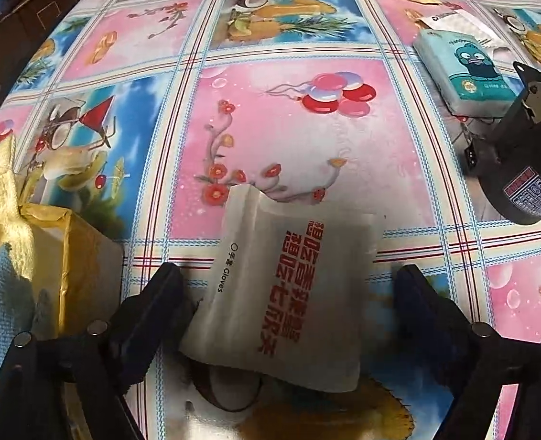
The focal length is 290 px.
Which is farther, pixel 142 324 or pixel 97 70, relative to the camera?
pixel 97 70

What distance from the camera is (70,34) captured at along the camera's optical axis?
0.748 feet

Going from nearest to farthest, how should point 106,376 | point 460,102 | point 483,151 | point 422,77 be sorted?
1. point 106,376
2. point 483,151
3. point 460,102
4. point 422,77

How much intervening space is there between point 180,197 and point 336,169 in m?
0.078

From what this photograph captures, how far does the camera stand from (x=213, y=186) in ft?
0.467

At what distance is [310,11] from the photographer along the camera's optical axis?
0.203 m

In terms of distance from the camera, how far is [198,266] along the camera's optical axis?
12.7cm

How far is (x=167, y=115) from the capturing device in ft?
0.543

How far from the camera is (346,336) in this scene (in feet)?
0.359

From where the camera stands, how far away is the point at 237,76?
0.173 metres

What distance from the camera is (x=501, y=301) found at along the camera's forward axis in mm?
104

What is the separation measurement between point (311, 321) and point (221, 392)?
0.048 meters

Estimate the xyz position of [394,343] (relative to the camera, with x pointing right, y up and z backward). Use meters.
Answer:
(0.050, -0.052, -0.106)

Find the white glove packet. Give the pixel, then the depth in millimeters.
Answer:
(292, 287), 120 millimeters

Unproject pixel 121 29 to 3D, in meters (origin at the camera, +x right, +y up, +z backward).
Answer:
(-0.155, 0.185, -0.224)

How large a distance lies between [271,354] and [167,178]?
10.0 centimetres

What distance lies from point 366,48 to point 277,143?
4.25 inches

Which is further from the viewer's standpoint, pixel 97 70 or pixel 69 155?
pixel 97 70
